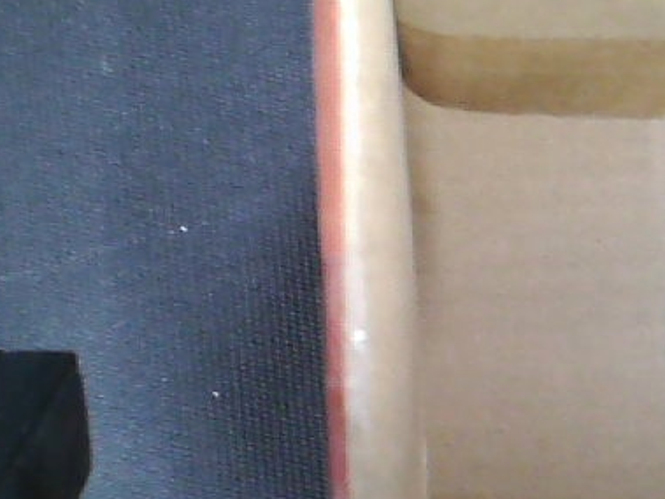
1. Which one's further back, the spot at pixel <658, 327> or the upright cardboard wall @ <372, 303>?
I'd go with the spot at pixel <658, 327>.
2. Which one's further back, the spot at pixel <532, 78> or the spot at pixel <25, 345>?
I'd go with the spot at pixel <25, 345>.
3. Which one's further back, the spot at pixel <474, 23> or the spot at pixel <51, 283>?
I'd go with the spot at pixel <51, 283>.
4. How far is the spot at pixel <506, 332> from me, looking through this camera?
Its depth is about 25.6 cm.
5. Find the depth of the spot at pixel <571, 325>.
Depth: 25.6 cm.
6. Please estimate how far the spot at pixel <474, 23> lies from the upright cardboard wall @ <372, 303>.
About 9.0 cm, straight-line.
